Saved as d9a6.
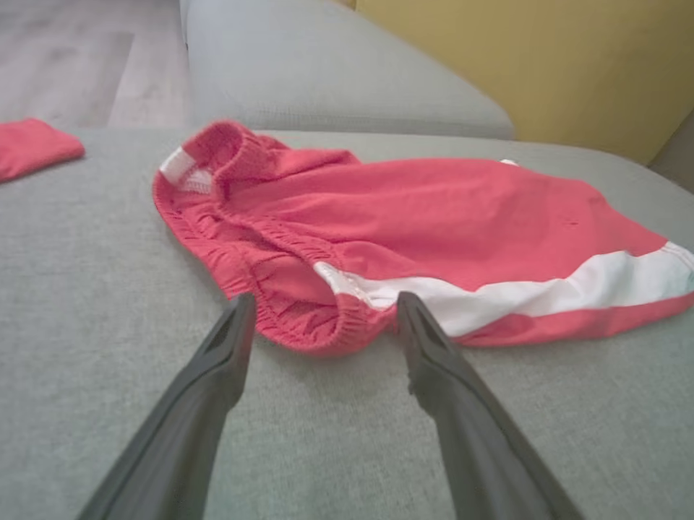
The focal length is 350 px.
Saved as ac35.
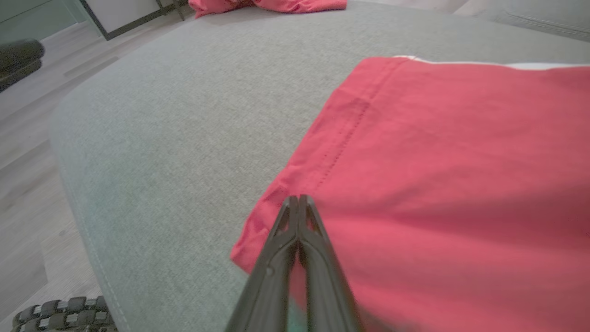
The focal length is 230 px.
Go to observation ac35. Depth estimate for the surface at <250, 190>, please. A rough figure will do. It's roughly 15 cm from the lens.
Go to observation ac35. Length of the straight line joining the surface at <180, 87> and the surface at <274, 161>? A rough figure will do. Just about 17 cm.
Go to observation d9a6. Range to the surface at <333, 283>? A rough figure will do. 15 cm or so.
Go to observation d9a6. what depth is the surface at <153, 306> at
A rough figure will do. Looks like 16 cm.
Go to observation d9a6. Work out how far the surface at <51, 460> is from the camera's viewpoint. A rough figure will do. Close to 11 cm.
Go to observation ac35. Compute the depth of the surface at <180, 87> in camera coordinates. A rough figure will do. 25 cm, roughly.
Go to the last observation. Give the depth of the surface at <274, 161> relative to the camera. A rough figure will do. It's roughly 16 cm from the lens.
